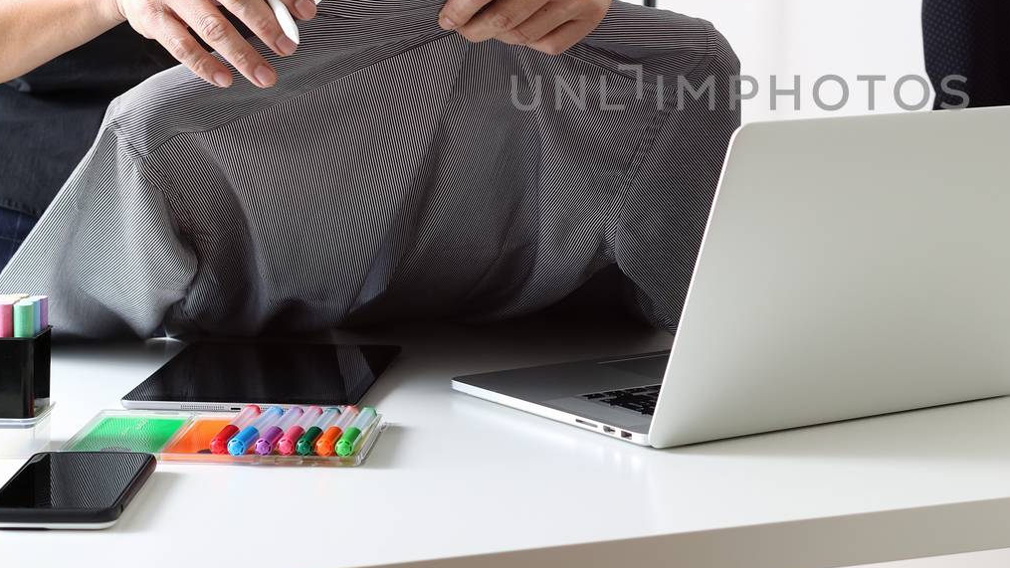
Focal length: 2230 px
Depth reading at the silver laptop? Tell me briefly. Looks like 1.53 metres.
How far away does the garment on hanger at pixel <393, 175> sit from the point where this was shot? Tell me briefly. 1.62 metres from the camera.
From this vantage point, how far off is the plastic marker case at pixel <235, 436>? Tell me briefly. 1.46 metres, roughly.
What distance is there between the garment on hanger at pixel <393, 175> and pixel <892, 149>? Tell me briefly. Straight line: 0.37 metres.
